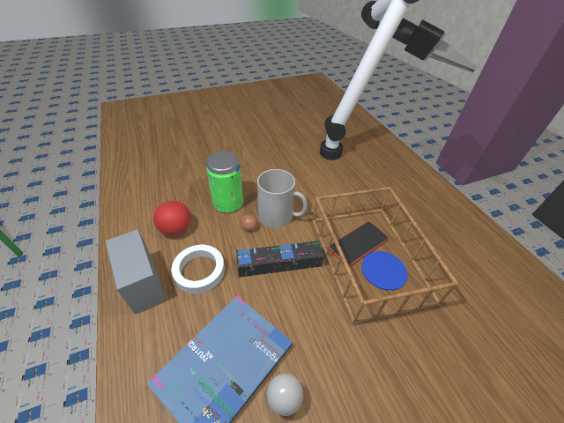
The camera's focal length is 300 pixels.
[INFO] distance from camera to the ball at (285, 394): 18 inches
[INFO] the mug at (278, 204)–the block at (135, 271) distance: 12 inches
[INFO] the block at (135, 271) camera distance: 21 inches
